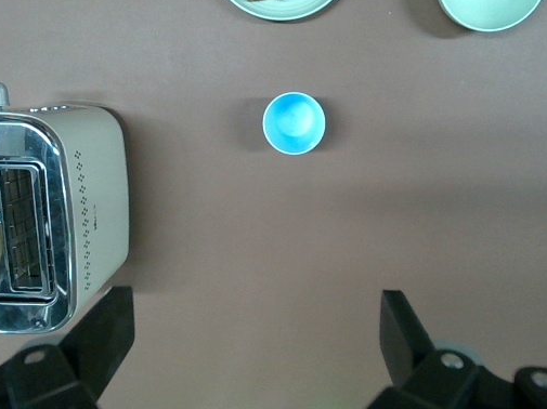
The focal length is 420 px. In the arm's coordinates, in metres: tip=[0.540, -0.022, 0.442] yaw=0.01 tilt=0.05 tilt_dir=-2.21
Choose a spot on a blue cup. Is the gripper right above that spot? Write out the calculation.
Blue cup: at (294, 122)
Where the gripper would land: (287, 156)
Error right in the picture ≈ 0.011 m
Error up in the picture ≈ 0.049 m
Picture right, in the arm's axes = (cos(yaw), sin(yaw)) = (cos(0.01), sin(0.01)) = (1.000, 0.010)
Picture up, in the arm's axes = (-sin(yaw), cos(yaw)) = (-0.010, 1.000)
Move = error right × picture right + error up × picture up = 0.011 × (1.000, 0.010) + 0.049 × (-0.010, 1.000) = (0.011, 0.049) m
Target = tip + move = (0.540, -0.022) + (0.011, 0.049) = (0.551, 0.027) m
Length of the move = √(0.011² + 0.049²) = 0.050 m
Lined up (within 0.02 m)? 0.050 ≥ 0.02, so no
